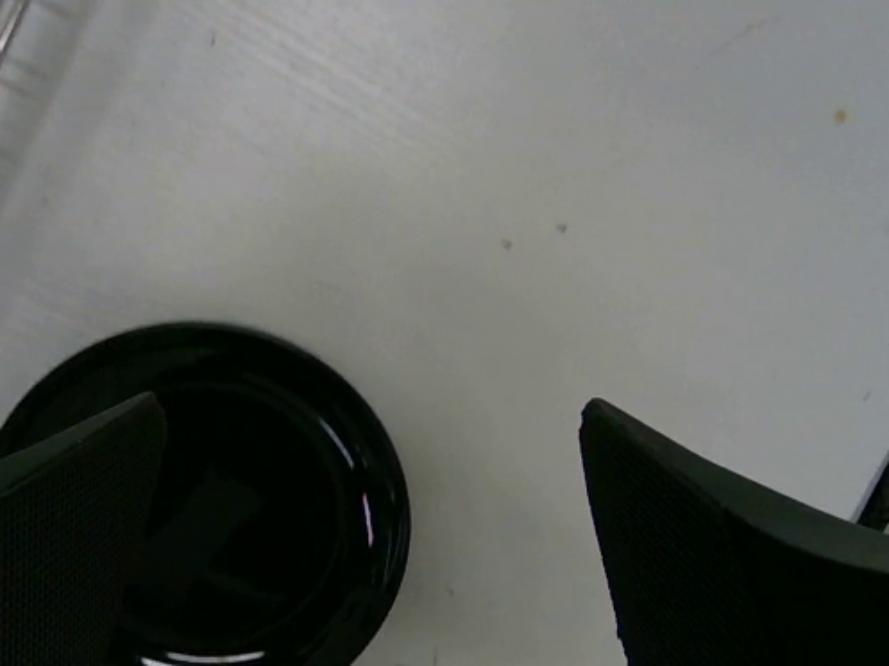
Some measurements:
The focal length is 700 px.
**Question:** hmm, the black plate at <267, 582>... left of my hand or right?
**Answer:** left

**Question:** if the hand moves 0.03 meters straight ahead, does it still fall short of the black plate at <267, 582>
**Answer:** no

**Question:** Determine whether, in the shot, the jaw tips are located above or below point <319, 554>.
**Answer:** above

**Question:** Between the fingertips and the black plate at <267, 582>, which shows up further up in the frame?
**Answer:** the fingertips

